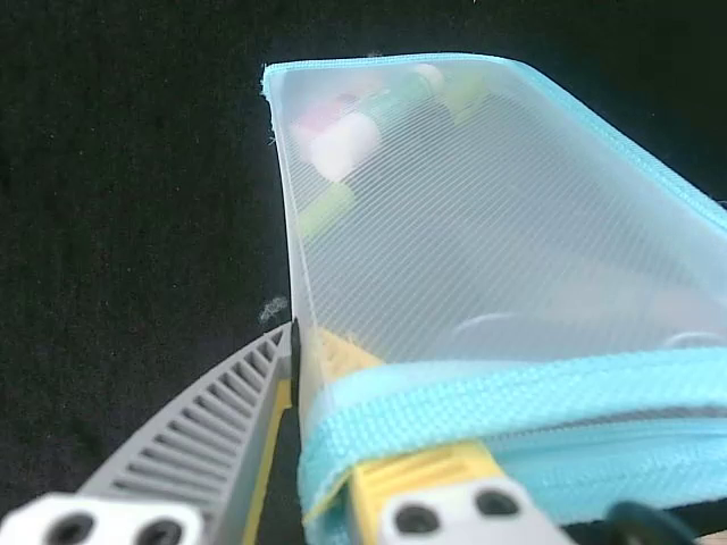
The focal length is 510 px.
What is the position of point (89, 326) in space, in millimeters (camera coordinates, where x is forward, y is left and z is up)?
(291, 154, -30)

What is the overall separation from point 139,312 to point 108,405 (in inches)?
2.10

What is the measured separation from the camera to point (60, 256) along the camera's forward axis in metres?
0.294

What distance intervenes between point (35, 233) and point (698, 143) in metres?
0.378

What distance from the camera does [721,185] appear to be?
0.932ft

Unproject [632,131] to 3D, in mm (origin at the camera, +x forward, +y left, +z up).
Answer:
(288, -151, 80)

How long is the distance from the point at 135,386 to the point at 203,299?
6.1 centimetres

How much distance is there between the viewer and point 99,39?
0.997ft

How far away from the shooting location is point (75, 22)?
0.306 m

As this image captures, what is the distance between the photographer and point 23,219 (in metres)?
0.297

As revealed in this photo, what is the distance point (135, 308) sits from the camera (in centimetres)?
29.1

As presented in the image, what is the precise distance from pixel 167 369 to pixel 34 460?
0.266ft

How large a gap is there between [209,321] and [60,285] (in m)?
0.089

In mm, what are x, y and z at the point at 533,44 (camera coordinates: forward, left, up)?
(295, -98, 131)

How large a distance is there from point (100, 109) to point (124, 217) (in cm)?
6.5

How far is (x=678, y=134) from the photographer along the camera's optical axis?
287 mm

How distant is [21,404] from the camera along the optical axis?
0.940 feet

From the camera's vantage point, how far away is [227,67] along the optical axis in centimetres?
29.9
